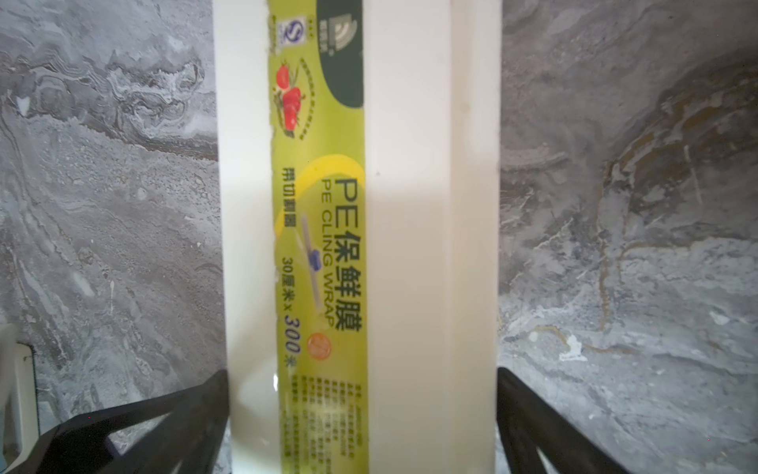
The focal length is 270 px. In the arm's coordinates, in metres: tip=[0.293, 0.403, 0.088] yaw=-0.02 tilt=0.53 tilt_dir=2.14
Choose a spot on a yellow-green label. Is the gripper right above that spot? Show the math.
Yellow-green label: pixel (314, 30)
Spot straight below the gripper: (365, 385)
Offset right in the image ≈ -0.008 m
Offset up in the image ≈ 0.103 m
Image right, in the arm's axes = (cos(yaw), sin(yaw)) = (cos(-0.02), sin(-0.02)) = (1.000, -0.020)
Image up, in the arm's axes = (-sin(yaw), cos(yaw)) = (0.020, 1.000)
Move = offset right · image right + offset up · image up = -0.008 · (1.000, -0.020) + 0.103 · (0.020, 1.000) = (-0.006, 0.103) m
New position = tip + move = (0.293, 0.403) + (-0.006, 0.103) = (0.287, 0.506) m
Distance to move = √((-0.006)² + 0.103²) = 0.103 m
Lined up (within 0.02 m)? 0.103 ≥ 0.02, so no
